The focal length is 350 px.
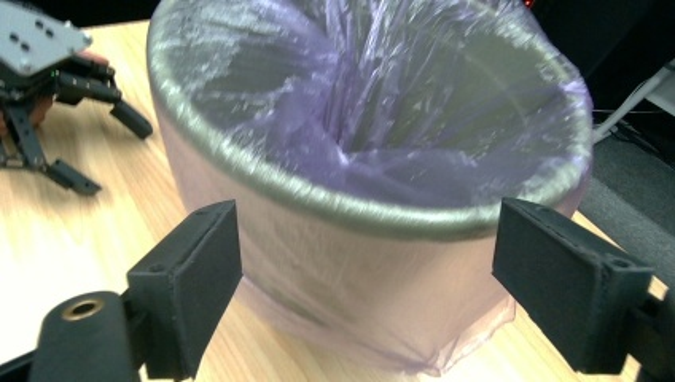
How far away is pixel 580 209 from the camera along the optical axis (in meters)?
1.339

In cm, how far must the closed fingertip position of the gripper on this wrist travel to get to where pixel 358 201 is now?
0.6

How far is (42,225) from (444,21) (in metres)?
0.353

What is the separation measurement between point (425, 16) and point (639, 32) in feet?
5.198

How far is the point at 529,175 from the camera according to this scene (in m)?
0.141

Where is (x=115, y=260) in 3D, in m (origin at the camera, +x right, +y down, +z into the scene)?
(-0.181, 0.057, 0.282)

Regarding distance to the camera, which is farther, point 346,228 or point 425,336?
point 425,336

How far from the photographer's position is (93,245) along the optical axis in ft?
0.938

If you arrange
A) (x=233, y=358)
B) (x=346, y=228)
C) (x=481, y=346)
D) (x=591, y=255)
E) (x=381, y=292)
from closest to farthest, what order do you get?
(x=591, y=255) → (x=346, y=228) → (x=381, y=292) → (x=233, y=358) → (x=481, y=346)

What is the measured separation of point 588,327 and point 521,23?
0.192m

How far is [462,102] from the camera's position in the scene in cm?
22.8

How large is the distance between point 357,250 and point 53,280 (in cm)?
27.0

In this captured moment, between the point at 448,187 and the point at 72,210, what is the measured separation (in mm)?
320

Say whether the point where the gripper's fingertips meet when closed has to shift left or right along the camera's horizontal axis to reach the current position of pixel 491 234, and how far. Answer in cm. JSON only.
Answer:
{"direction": "right", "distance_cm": 4.6}

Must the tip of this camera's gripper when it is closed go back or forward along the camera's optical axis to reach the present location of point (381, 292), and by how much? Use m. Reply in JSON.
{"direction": "forward", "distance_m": 0.033}

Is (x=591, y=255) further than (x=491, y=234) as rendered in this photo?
No

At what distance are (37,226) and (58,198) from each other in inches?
1.18

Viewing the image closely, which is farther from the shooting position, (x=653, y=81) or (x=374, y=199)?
(x=653, y=81)

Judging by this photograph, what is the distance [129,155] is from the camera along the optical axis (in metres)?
0.347

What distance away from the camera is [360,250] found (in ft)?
0.407

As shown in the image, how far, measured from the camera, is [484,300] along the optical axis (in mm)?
172

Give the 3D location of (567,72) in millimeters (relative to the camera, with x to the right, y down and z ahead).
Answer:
(123, -63, 182)

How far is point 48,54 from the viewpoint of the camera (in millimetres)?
251

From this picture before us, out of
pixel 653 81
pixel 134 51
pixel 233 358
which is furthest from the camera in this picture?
pixel 653 81

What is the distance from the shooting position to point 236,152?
4.73 inches

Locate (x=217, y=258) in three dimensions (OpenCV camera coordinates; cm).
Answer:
(-2.7, 1.6, 7.9)

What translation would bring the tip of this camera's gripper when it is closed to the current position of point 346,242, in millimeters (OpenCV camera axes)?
(-5, 12, 9)
